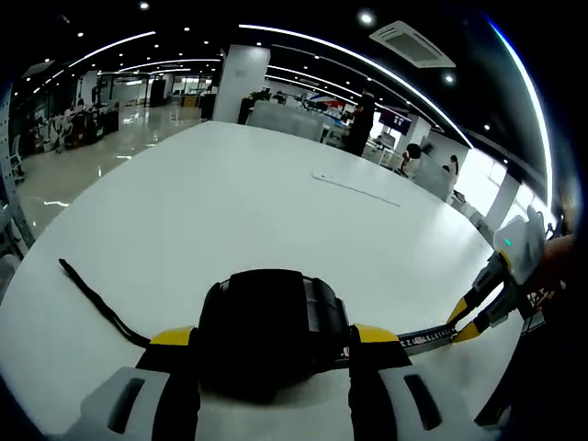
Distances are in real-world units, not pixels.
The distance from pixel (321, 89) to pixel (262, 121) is 257.2 in.
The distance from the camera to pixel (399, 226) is 16.8 in.
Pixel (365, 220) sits 16.2 in from the camera.
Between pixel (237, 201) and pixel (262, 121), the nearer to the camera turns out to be pixel (237, 201).
